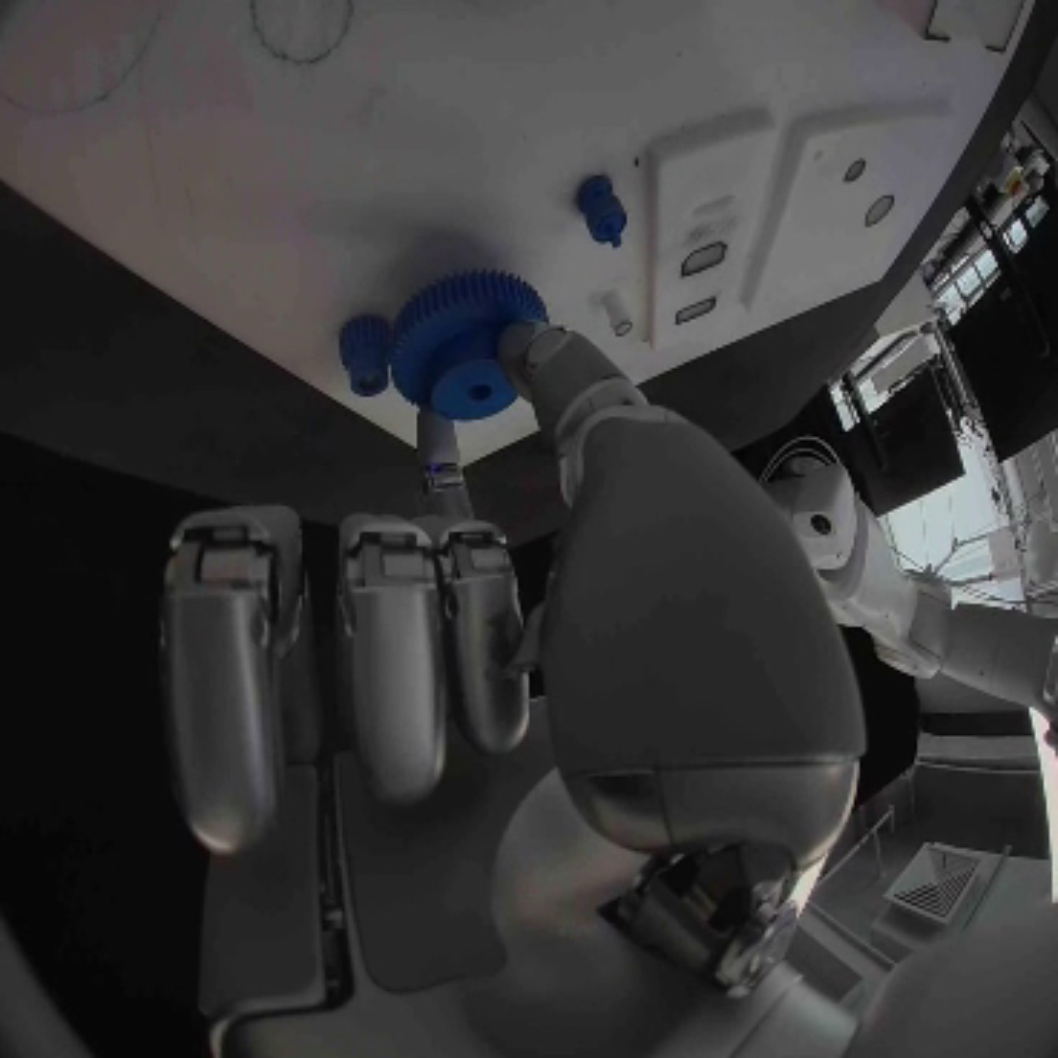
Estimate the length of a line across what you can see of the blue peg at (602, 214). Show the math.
Real size ~ 2.2 cm
Edges: (587, 180), (617, 245)
Size in pixels = sqrt((617 - 587)**2 + (245 - 180)**2) = 72 px
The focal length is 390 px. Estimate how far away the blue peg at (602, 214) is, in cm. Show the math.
Distance from the camera = focal length * real size / size in pixels = 390 * 2.2 / 72 = 11.9 cm
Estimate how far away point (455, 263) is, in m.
0.134
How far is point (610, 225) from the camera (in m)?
0.121
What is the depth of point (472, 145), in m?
0.097
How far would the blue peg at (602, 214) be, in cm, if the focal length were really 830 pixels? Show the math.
Distance from the camera = focal length * real size / size in pixels = 830 * 2.2 / 72 = 25.4 cm
